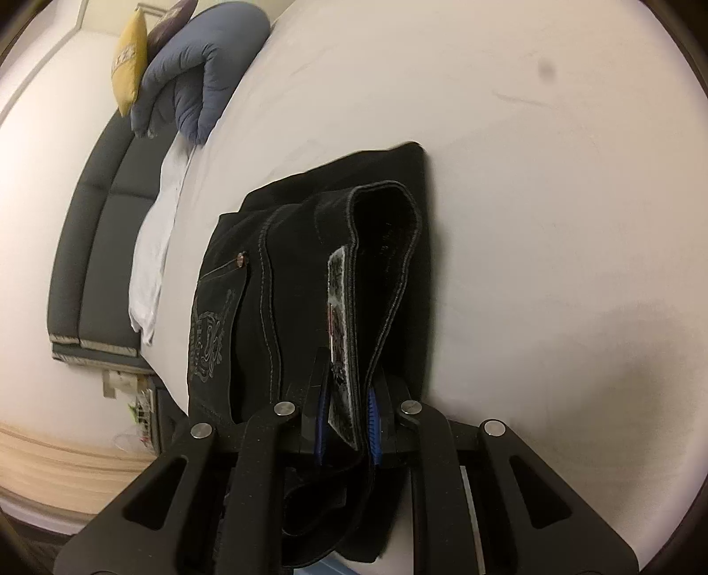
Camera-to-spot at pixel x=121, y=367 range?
Roughly 118cm

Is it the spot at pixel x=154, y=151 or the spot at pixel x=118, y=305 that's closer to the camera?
The spot at pixel x=118, y=305

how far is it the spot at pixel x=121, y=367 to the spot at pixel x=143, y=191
Roughly 114cm

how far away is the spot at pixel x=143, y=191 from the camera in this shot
Roughly 139cm

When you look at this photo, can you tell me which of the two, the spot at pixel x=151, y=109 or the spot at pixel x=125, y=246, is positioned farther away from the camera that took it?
The spot at pixel x=125, y=246

